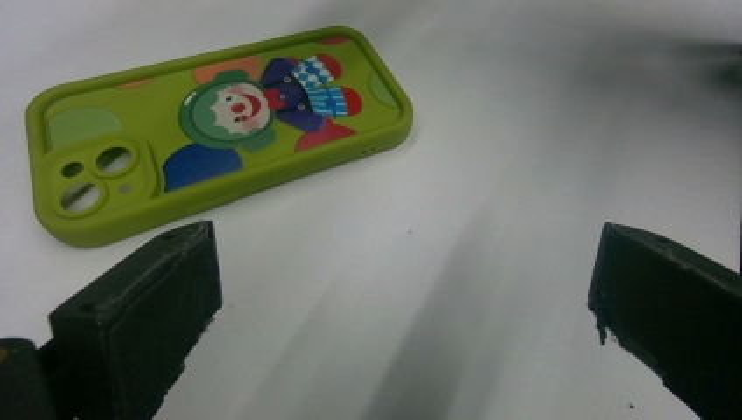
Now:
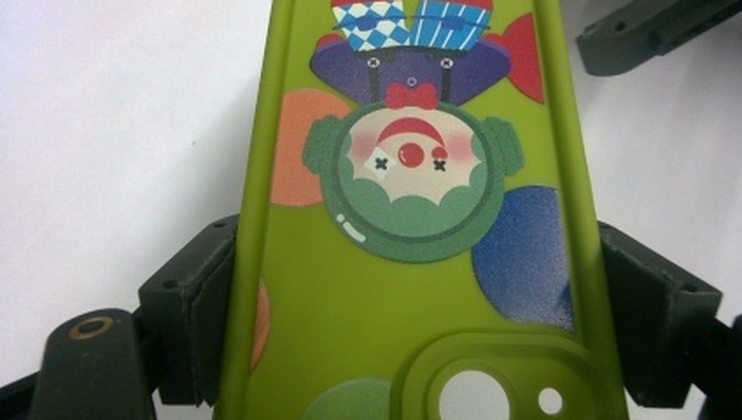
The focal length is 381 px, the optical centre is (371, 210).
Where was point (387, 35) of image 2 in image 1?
moved
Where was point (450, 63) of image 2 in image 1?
moved
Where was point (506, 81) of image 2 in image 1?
moved
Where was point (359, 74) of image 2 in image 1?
moved
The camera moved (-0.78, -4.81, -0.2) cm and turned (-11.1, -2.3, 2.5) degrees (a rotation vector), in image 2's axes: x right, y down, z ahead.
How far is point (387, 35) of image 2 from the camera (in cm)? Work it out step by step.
Match in image 1: it moved, so can't triangulate
Estimated depth ≈ 8.7 cm
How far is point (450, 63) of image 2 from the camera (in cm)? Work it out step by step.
Match in image 1: it moved, so can't triangulate
Estimated depth ≈ 8.5 cm
